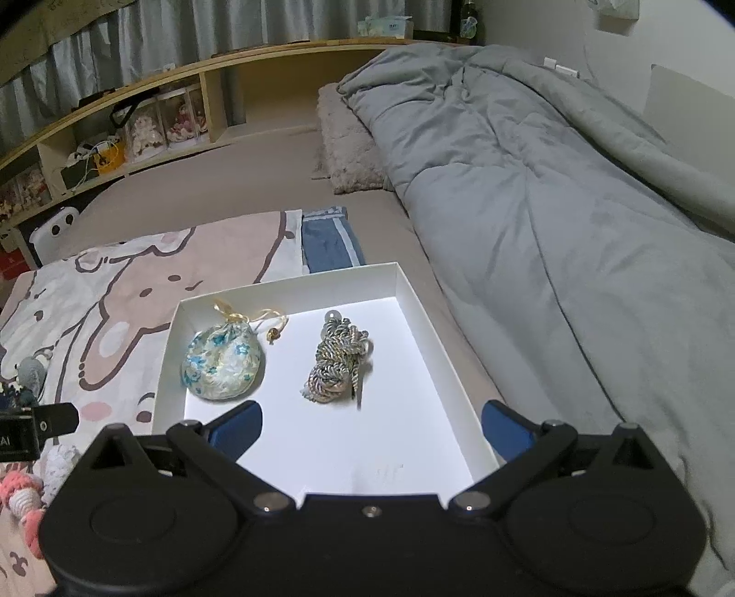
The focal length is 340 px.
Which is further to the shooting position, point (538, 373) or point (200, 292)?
point (200, 292)

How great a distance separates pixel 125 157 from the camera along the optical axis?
0.887m

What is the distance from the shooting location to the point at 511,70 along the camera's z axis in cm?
56.7

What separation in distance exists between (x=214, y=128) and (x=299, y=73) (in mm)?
398

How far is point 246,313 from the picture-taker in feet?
1.275

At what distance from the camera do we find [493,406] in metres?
0.113

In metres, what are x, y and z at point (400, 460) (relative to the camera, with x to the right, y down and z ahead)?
(0.022, 0.124, 0.278)

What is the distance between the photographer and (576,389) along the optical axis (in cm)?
27.2

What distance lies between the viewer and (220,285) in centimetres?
45.0

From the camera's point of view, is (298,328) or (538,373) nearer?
(538,373)

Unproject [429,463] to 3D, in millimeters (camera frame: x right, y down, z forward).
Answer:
(47, 126, 276)

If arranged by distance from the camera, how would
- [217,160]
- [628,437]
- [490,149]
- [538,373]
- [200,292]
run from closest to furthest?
[628,437] → [538,373] → [200,292] → [490,149] → [217,160]

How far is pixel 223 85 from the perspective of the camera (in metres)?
0.959

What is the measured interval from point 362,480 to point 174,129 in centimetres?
121.1

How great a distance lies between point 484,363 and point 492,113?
1.522ft

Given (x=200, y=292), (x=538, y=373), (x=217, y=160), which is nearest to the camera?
(x=538, y=373)

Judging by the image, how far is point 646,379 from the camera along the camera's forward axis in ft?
0.671

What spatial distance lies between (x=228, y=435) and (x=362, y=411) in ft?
0.739

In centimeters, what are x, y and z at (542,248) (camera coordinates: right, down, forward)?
(18.8, -7.9, 34.5)

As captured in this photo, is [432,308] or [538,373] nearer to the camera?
[538,373]

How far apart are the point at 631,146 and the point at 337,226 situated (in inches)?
20.81

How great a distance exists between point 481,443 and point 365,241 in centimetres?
39.4

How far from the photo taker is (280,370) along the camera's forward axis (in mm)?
348
